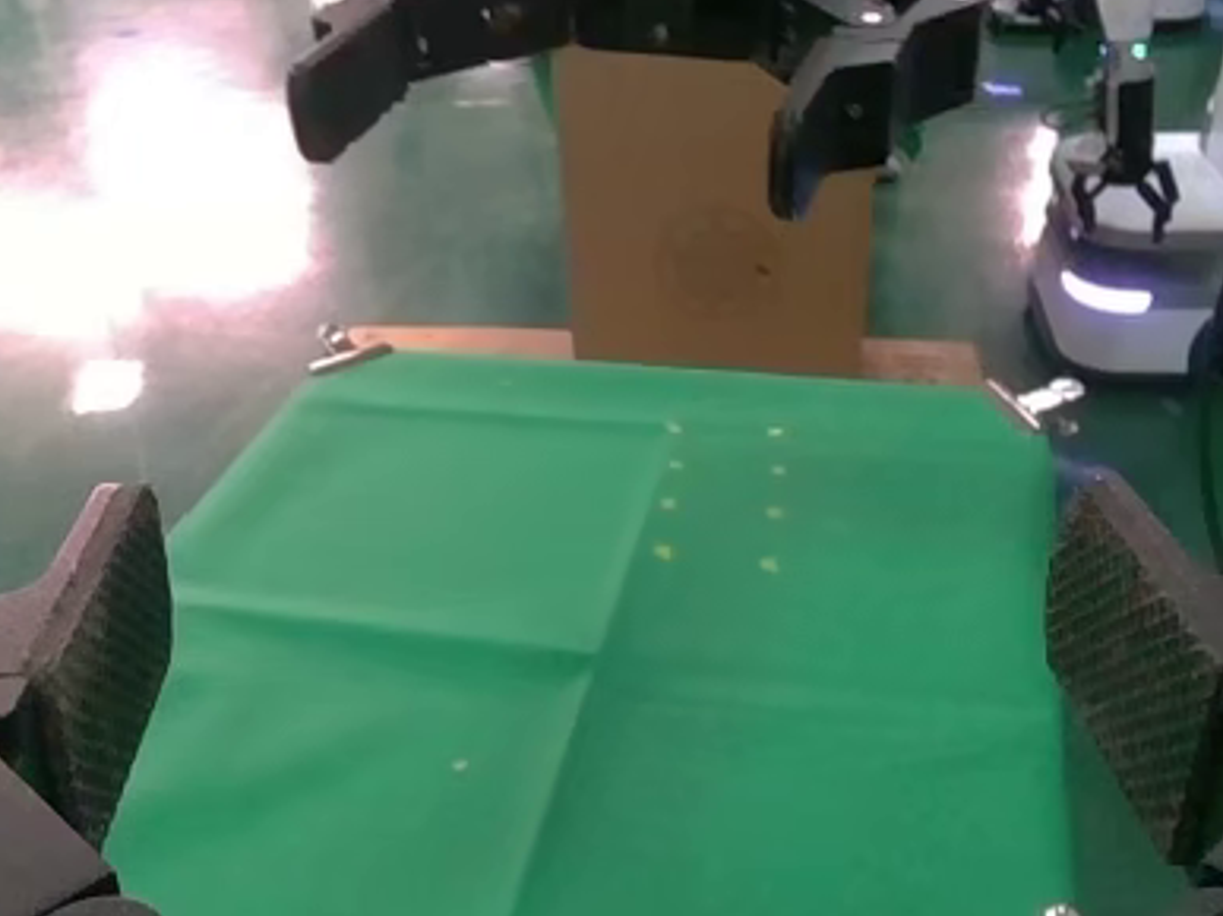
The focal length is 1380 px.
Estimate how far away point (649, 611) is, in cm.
89.1
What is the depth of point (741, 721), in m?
0.804
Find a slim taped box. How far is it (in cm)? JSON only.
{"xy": [715, 285], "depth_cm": 198.2}
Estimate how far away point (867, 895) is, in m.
0.695
